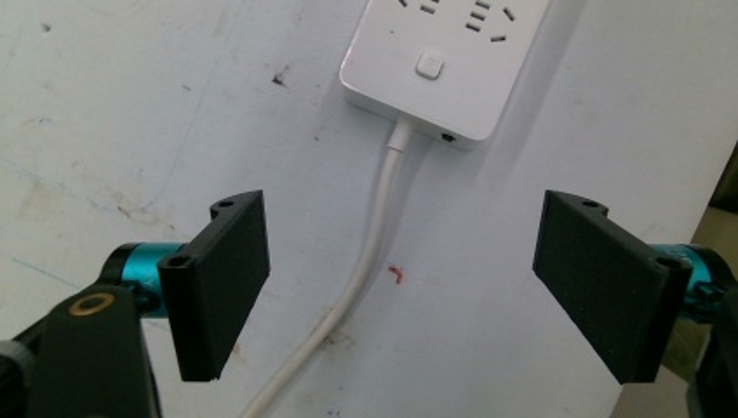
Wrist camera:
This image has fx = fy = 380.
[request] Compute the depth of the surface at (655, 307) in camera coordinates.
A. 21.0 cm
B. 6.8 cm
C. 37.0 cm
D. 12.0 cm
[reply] B
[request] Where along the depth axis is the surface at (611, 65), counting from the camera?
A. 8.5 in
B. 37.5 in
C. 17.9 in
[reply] A
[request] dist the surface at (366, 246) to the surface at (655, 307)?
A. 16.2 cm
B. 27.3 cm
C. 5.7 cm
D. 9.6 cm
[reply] A
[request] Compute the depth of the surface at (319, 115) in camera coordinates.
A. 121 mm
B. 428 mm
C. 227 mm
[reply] C
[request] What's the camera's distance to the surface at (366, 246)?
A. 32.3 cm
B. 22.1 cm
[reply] B
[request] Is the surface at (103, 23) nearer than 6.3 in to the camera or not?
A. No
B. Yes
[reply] A
